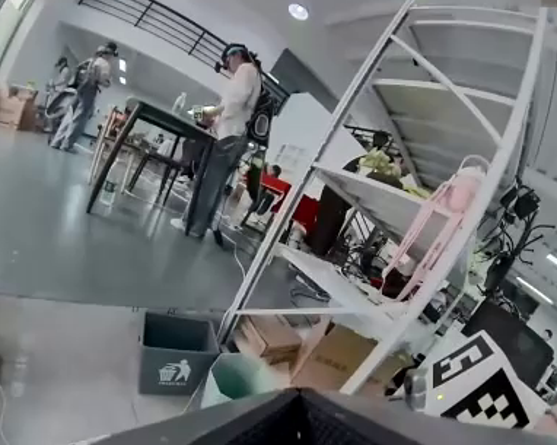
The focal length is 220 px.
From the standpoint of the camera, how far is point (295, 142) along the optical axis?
5517mm

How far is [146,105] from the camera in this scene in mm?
1194

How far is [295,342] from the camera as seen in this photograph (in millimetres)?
859

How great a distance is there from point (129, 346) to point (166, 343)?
5.76 inches

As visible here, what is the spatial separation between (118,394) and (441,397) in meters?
0.94

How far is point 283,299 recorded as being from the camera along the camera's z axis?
1.35m

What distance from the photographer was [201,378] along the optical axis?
0.65 m

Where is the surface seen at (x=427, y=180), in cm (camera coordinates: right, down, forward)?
(97.2, -32.3, 131.7)

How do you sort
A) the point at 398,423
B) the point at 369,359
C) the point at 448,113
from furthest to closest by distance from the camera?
the point at 448,113
the point at 369,359
the point at 398,423

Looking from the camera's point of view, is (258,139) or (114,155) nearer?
(114,155)

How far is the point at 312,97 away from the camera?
19.206 ft

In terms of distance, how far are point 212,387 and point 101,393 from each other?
43.6 centimetres

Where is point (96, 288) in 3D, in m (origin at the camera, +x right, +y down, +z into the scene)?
(-0.637, 0.191, 0.630)

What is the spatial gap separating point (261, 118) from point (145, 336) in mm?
1507

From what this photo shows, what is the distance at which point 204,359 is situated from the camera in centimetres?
62.2

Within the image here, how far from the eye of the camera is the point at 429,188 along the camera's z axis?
1.42 metres

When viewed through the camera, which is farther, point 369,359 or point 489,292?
point 489,292

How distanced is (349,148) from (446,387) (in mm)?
5531

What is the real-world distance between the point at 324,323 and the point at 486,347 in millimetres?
747

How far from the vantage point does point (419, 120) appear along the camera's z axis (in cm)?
85.9

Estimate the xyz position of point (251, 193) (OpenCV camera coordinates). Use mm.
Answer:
(-208, -229, 1747)

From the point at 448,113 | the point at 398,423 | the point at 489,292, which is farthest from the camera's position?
the point at 489,292

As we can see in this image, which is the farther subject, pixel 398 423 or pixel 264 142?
pixel 264 142
